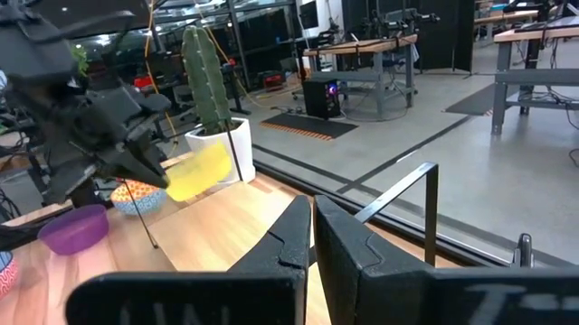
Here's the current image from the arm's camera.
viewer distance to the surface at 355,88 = 4.10 m
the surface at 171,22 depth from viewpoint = 4.49 m
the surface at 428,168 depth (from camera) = 0.26 m
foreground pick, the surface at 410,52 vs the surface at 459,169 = The surface at 459,169
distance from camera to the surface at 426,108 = 3.52 m
